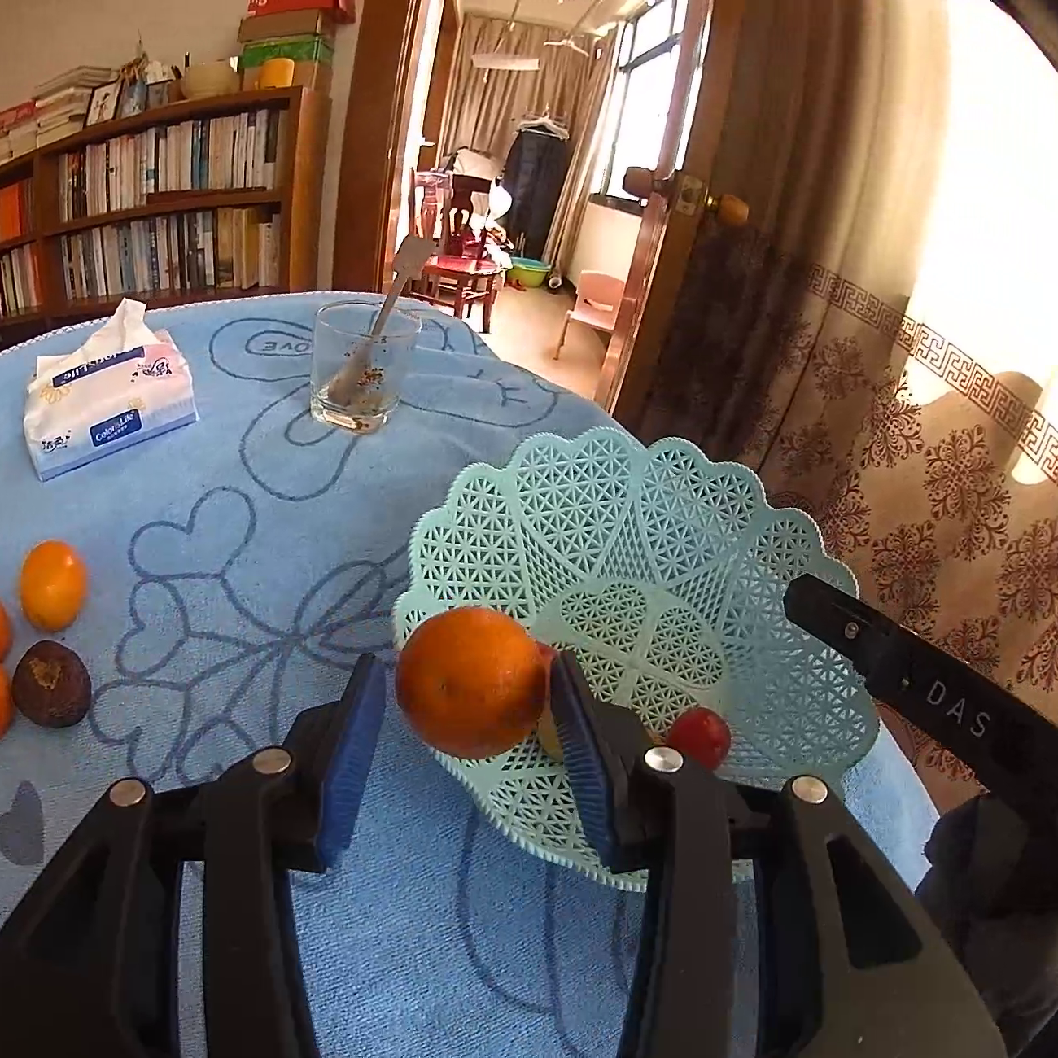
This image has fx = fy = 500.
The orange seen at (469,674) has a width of 0.036 metres.
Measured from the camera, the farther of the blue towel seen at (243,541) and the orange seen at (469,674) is the blue towel.
